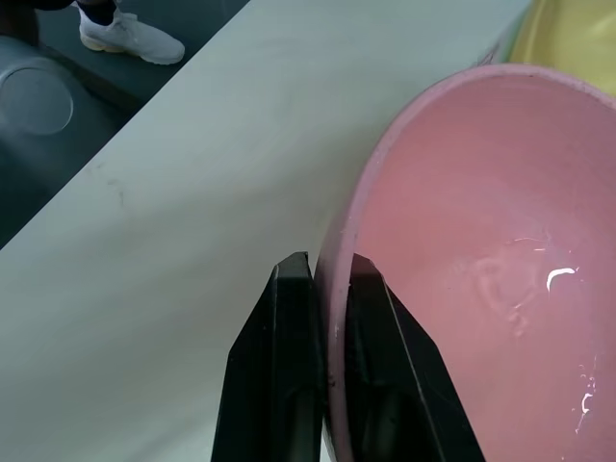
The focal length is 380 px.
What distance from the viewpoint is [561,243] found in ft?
0.465

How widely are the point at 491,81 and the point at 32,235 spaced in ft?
0.797

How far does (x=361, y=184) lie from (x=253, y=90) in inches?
9.37

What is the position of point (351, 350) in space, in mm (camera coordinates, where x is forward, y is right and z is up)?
(64, 8, -20)

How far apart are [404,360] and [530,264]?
0.351 ft

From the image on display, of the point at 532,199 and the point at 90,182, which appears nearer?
the point at 532,199

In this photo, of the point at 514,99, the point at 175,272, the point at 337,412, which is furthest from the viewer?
the point at 175,272

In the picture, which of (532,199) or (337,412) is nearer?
(337,412)

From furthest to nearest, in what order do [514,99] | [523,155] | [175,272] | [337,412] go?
[175,272]
[523,155]
[514,99]
[337,412]

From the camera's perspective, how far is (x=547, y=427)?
5.35 inches

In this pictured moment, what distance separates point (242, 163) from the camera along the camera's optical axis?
0.264 meters

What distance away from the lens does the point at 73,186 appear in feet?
0.752

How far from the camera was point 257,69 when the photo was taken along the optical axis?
0.955 ft

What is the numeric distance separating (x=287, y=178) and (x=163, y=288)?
0.362 feet

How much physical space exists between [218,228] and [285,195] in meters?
0.051

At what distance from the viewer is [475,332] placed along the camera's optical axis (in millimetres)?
135

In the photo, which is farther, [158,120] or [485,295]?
[158,120]

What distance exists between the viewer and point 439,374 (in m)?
0.061

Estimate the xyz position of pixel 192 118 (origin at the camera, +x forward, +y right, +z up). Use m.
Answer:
(0.264, -0.077, 0.078)

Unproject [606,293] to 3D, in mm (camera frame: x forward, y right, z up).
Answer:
(142, 115, -24)

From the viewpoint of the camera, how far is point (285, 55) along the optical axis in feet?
0.993

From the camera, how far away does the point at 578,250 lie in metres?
0.141
